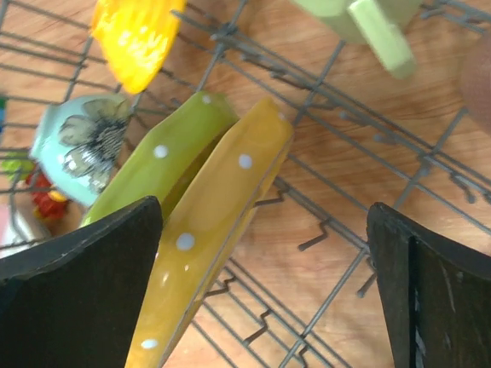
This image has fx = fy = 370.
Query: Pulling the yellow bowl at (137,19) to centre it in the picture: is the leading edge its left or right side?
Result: Right.
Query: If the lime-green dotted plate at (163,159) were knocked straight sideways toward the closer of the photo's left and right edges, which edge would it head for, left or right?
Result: Left.
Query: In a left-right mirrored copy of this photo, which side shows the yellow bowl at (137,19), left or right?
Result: Right.
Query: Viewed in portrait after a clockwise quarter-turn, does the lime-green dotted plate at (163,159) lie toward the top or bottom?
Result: Top.
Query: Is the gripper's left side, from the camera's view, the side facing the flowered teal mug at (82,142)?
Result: Yes.
